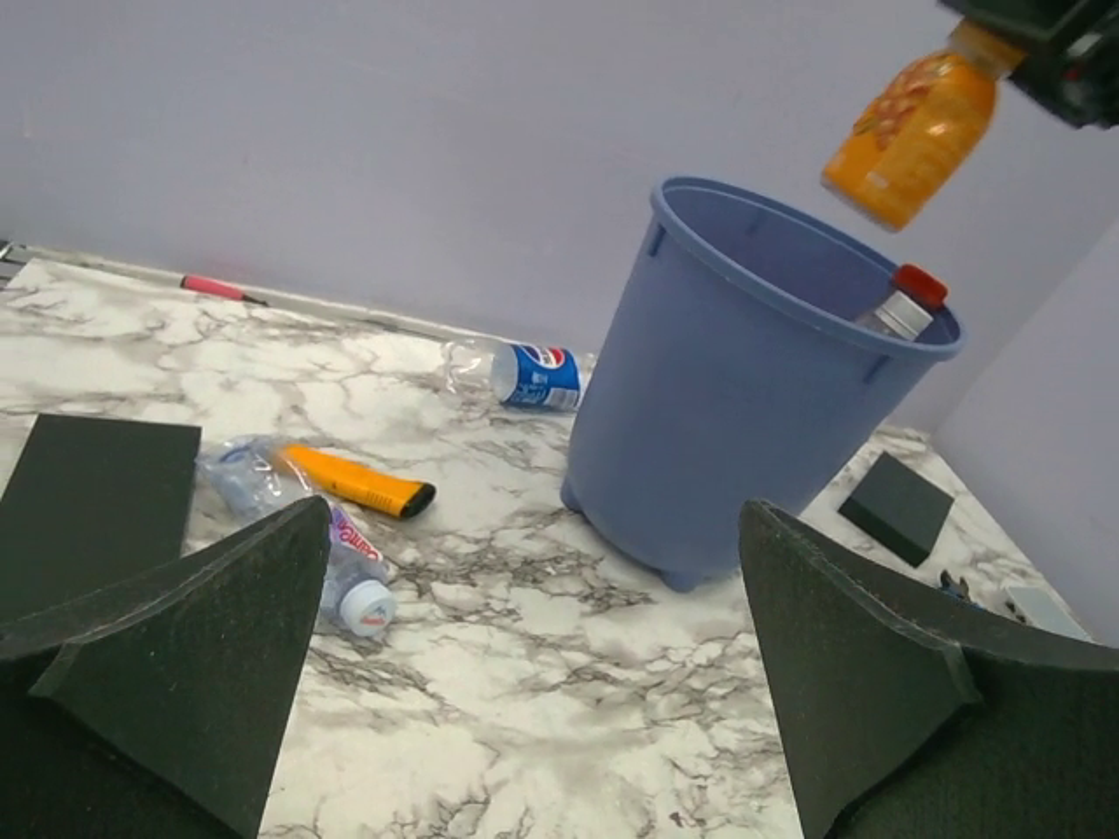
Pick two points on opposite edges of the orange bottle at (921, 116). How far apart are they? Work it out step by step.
Actual span: about 5.6 cm
Opposite edges: (887, 90), (967, 152)
Apparent span = sqrt((967 - 887)^2 + (152 - 90)^2) = 101 px
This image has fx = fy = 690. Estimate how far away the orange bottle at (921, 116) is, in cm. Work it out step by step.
Depth = focal length * actual span / apparent span = 690 * 5.6 / 101 = 38.3 cm
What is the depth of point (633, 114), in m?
0.675
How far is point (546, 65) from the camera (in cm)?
63.3
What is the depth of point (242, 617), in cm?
10.8
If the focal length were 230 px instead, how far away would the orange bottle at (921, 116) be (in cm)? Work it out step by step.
Depth = focal length * actual span / apparent span = 230 * 5.6 / 101 = 12.8 cm
